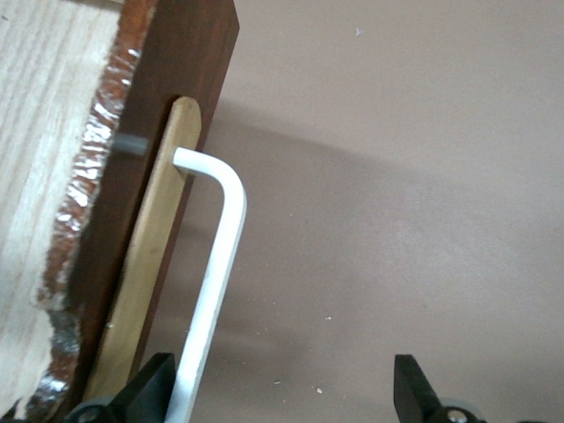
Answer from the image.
- In the wrist camera's image, what's the vertical gap between the handle at (215, 278) and the gripper's pointing direction (cm)? Leave out the unit. Count down as positive.
= -4.8
- Compared with the jaws, is the handle at (215, 278) on the left or the right?
= left
